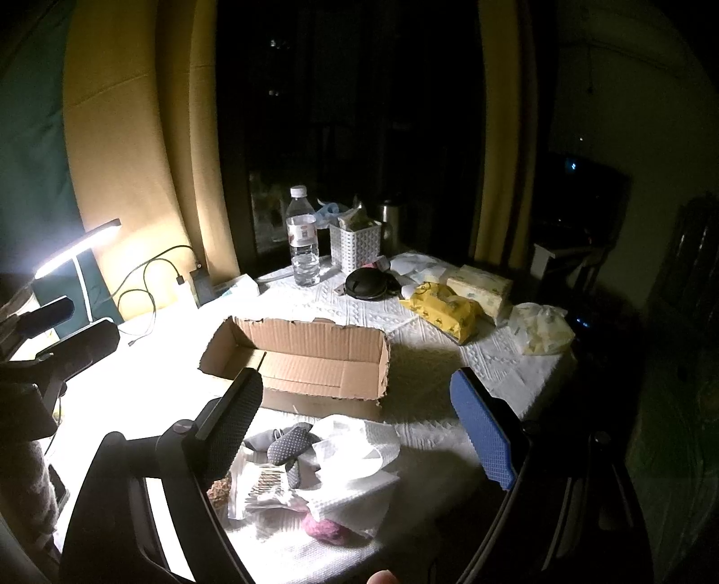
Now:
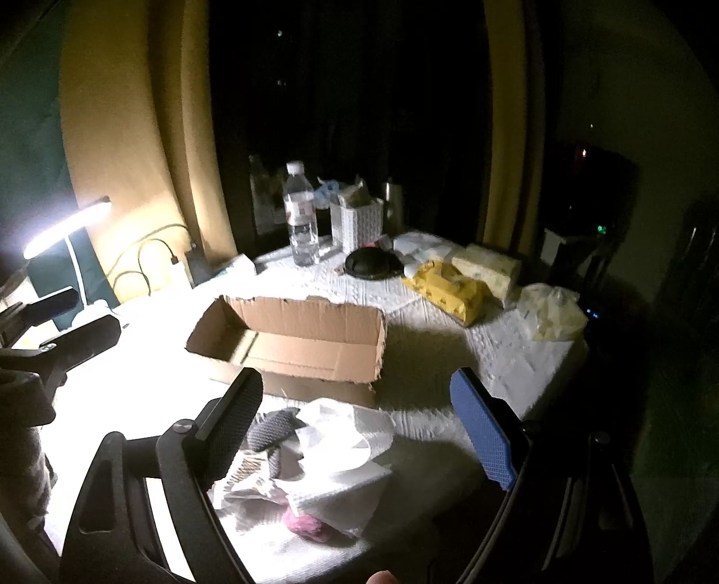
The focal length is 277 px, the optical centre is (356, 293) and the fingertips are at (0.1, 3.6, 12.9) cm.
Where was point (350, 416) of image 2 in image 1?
[361, 430]
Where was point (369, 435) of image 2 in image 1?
[379, 446]
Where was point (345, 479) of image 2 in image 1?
[359, 486]
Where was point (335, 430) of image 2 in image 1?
[347, 442]
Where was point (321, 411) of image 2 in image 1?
[334, 426]
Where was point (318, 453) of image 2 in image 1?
[333, 464]
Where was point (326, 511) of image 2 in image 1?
[343, 515]
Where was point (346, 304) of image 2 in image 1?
[351, 326]
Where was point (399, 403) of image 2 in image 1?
[402, 416]
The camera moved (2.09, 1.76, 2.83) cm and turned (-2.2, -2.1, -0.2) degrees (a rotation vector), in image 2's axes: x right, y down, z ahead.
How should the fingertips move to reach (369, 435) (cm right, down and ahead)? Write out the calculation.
In image 1: (379, 446)
Lens distortion: too large to triangulate
Estimated depth ≈ 22.7 cm
Right of the camera ≈ 1.2 cm
Down from the camera ≈ 12.8 cm
From the fingertips = (right, down, depth) − fingertips = (1.2, 12.8, 22.7) − (0.1, 3.6, 12.9) = (1.1, 9.2, 9.8) cm
Between the fingers? no
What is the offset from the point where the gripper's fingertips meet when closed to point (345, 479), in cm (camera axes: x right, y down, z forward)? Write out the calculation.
In image 1: (359, 486)
Lens distortion: too large to triangulate
Estimated depth ≈ 20.9 cm
Right of the camera ≈ -1.0 cm
Down from the camera ≈ 16.7 cm
From the fingertips = (right, down, depth) − fingertips = (-1.0, 16.7, 20.9) − (0.1, 3.6, 12.9) = (-1.1, 13.1, 8.0) cm
Between the fingers? no
